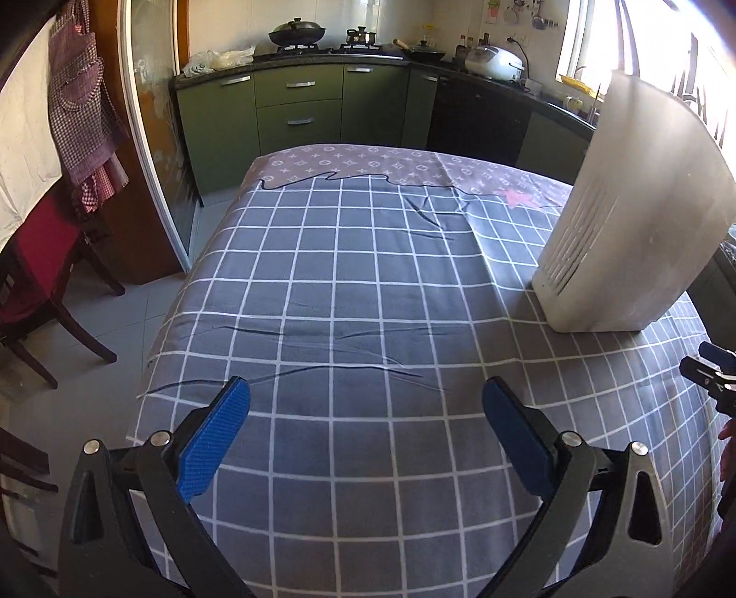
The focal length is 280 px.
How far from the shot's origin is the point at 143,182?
0.70 m

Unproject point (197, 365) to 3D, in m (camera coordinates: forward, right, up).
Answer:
(0.125, -0.087, -0.033)

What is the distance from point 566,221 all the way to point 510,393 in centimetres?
11.1

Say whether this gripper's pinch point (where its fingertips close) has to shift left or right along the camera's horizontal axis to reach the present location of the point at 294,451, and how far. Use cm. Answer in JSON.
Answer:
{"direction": "left", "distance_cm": 3.0}

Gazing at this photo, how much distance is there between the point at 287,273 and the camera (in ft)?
0.56

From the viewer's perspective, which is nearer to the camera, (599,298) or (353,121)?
(599,298)

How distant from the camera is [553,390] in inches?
4.99

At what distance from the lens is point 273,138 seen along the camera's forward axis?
1.31 meters

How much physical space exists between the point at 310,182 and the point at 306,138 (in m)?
1.43

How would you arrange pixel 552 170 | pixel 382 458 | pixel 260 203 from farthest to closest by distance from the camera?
pixel 552 170 → pixel 260 203 → pixel 382 458

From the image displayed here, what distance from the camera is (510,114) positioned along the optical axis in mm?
798

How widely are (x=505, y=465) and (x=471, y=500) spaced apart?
24mm

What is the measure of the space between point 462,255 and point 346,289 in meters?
0.09

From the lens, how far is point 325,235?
19.5cm

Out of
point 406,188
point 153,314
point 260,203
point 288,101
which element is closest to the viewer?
point 260,203

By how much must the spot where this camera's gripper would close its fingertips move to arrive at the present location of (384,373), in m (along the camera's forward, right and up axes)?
(0.002, 0.009, 0.000)

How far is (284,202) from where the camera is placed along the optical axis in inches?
8.67

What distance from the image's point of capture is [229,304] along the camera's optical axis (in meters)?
0.15

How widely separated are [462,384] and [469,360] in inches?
0.58

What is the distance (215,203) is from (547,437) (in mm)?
1797

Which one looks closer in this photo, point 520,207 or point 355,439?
point 355,439

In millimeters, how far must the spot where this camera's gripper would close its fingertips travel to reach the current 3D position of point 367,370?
3

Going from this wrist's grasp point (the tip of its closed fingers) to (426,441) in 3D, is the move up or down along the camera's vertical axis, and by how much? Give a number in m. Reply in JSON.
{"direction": "down", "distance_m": 0.027}

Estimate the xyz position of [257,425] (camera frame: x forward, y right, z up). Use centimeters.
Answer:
(11.1, -4.8, -5.5)

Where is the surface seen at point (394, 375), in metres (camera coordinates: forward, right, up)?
(0.132, 0.014, -0.035)

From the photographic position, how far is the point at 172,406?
0.360 ft

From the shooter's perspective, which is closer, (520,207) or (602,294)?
(602,294)
